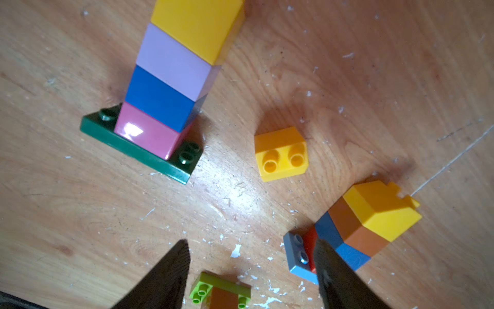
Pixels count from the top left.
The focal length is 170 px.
Which side of the green tower at [160, 107], right or left from the camera's view, is farther from the yellow brick at [281, 153] for a hand to reach in?
1. left 2. right
1
Seen from the camera, does reaching the green tower at [160, 107] from its left put the hand between the yellow brick at [281, 153] and the green tower at [160, 107]?
1. yes 2. no
2
